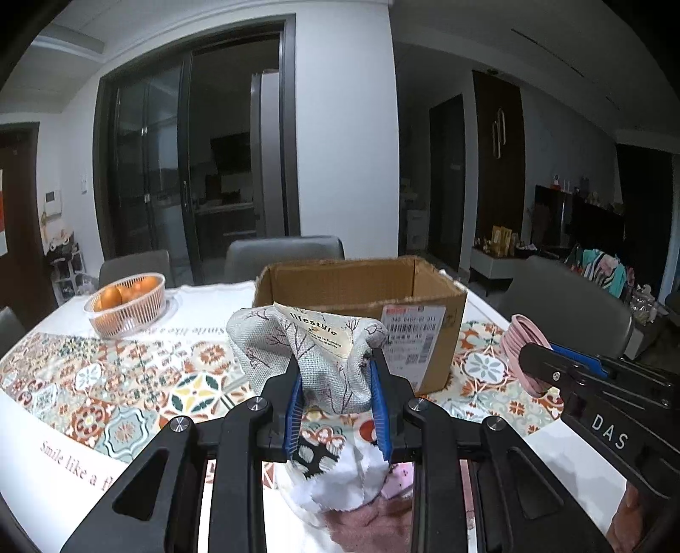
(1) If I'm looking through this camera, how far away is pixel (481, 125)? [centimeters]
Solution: Depth: 188.8 cm.
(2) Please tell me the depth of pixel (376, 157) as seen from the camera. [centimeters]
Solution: Roughly 134.2 cm from the viewpoint.
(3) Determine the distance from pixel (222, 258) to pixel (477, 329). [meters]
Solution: roughly 3.411 m
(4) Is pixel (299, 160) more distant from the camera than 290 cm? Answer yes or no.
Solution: No
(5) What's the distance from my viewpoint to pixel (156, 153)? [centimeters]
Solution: It's 126.8 cm away.
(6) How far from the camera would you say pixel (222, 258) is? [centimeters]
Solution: That's 329.2 cm.
